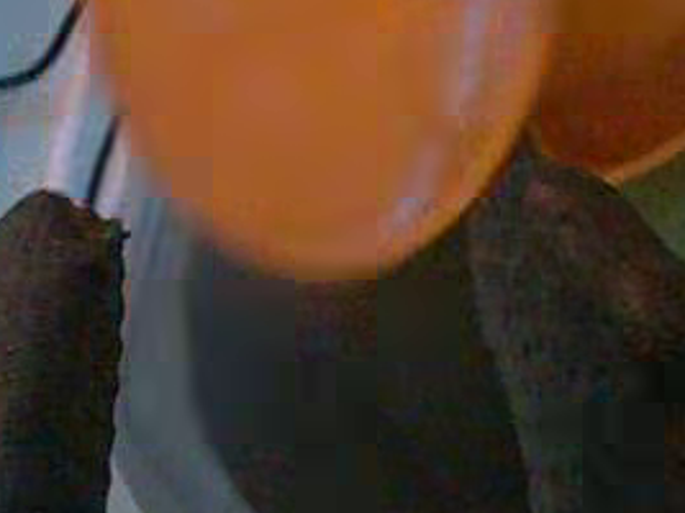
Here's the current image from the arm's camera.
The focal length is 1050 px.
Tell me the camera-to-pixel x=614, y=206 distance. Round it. 9 centimeters
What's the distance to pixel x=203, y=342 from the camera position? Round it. 38 centimeters
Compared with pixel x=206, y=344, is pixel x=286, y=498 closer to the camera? Yes
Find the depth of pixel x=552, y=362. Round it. 8 centimeters
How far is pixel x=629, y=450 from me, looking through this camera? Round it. 7 centimeters
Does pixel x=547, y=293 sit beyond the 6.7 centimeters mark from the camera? Yes
